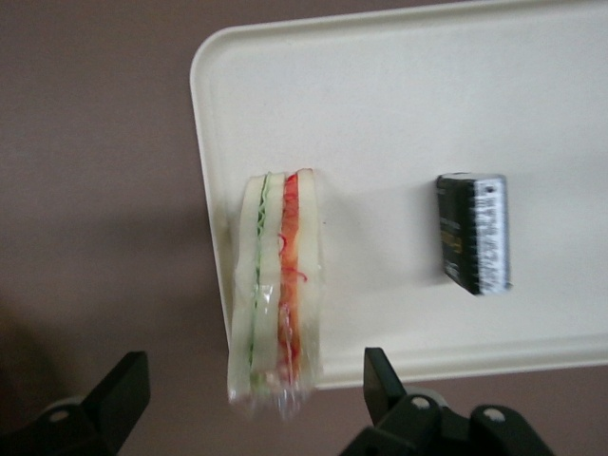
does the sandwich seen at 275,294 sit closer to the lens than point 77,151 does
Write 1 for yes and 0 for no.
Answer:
1
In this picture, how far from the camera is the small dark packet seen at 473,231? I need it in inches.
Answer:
About 8.8 inches.
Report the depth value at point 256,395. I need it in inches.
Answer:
Roughly 7.0 inches.
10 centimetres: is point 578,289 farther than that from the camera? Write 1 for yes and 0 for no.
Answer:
1
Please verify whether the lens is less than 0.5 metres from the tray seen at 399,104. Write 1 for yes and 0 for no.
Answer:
1
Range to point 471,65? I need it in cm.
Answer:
25.4 centimetres.
